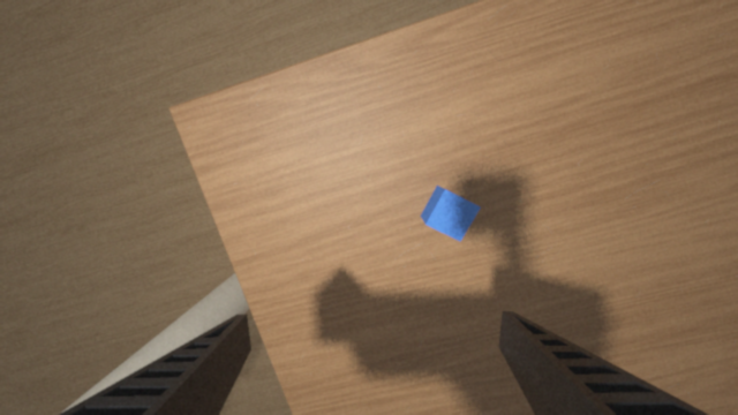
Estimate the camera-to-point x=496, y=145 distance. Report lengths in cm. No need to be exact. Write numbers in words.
twenty-four centimetres

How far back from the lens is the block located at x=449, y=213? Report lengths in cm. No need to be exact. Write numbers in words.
twenty-two centimetres

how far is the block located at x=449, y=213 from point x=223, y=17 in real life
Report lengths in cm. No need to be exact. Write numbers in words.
one hundred fourteen centimetres

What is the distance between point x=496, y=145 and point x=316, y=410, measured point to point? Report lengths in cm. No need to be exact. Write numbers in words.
thirty-three centimetres

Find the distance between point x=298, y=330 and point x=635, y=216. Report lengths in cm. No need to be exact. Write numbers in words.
thirty-four centimetres

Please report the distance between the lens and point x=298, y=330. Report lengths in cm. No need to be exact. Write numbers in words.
twenty-eight centimetres

